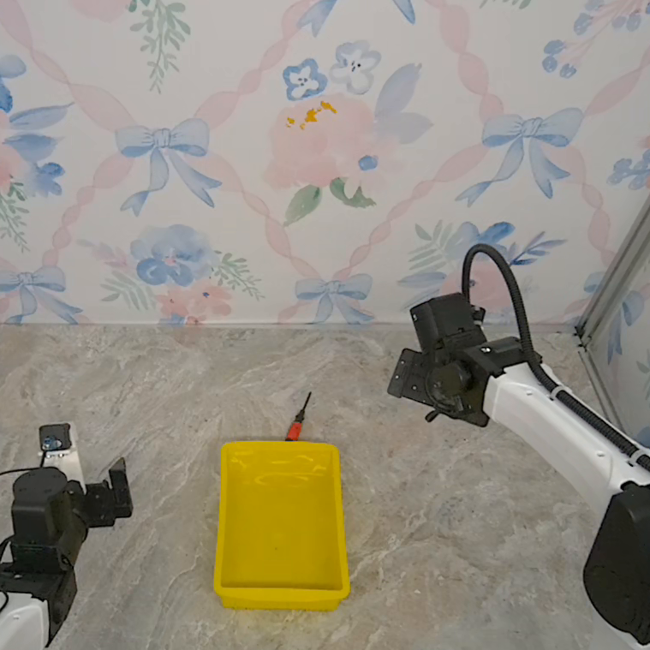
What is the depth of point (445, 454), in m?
1.05
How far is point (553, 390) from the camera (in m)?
0.60
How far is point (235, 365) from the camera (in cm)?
117.4
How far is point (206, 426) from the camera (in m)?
1.08
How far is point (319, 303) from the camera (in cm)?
122.1
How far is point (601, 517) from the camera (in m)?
0.54
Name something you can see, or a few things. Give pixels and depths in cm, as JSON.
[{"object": "yellow plastic bin", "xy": [281, 537], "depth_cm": 95.5}]
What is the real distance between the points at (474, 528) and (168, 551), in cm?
46.2
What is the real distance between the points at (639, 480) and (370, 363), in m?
0.68
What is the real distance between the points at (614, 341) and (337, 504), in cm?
67.5
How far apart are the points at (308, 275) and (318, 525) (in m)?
0.49
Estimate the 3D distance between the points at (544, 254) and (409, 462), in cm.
45.1
